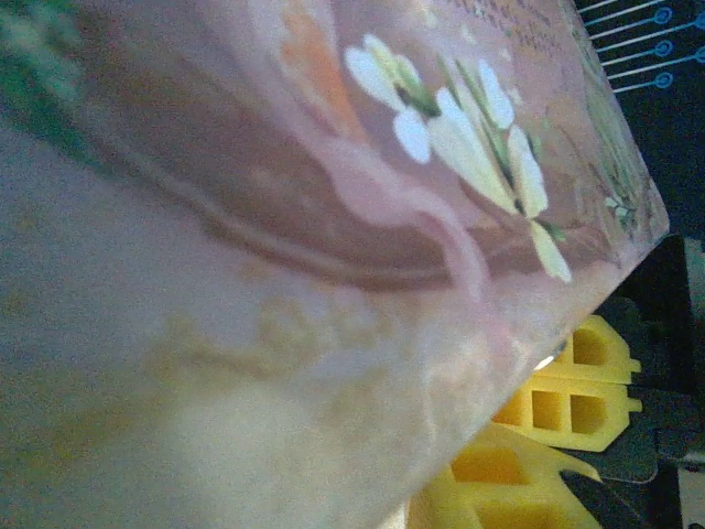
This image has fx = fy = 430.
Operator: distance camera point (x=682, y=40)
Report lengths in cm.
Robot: Roughly 50.4 centimetres from the viewpoint.
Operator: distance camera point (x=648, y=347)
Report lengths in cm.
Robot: Maybe 12.7 centimetres.
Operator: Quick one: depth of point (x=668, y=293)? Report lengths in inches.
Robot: Around 5.3 inches.
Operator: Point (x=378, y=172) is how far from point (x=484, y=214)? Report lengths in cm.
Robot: That's roughly 2.4 centimetres.
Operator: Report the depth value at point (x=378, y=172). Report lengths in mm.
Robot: 63 millimetres or so.
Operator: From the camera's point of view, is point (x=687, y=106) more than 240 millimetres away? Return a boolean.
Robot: true
